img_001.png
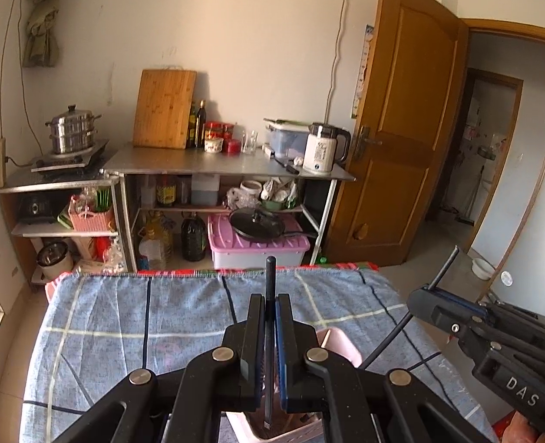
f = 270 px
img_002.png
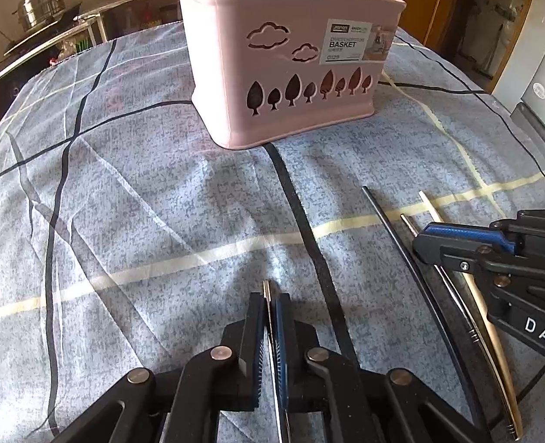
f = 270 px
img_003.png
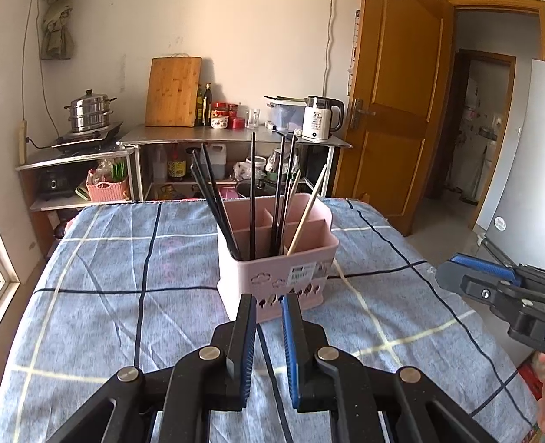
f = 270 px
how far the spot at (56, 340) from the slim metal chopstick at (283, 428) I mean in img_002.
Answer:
It's about 13.1 cm.
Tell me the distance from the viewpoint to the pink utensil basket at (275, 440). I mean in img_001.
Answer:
Estimated at 20.5 cm.
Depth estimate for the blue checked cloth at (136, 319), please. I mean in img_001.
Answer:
Around 41.9 cm.
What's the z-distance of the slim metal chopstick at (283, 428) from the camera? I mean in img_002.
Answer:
I'd say 9.3 cm.
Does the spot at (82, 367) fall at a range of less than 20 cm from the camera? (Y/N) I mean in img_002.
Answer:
Y.
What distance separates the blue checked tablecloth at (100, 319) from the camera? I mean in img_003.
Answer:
About 30.4 cm from the camera.
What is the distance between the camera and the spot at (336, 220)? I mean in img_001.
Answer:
Its depth is about 156.8 cm.
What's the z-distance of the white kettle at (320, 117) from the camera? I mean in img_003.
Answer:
I'd estimate 127.5 cm.
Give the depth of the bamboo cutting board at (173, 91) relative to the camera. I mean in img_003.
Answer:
It's 137.5 cm away.
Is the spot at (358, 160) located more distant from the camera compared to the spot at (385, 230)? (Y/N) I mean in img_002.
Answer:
Y.
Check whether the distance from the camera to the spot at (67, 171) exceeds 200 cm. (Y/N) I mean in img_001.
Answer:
N.
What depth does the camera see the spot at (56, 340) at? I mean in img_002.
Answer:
The camera is 10.3 cm from the spot at (56, 340).
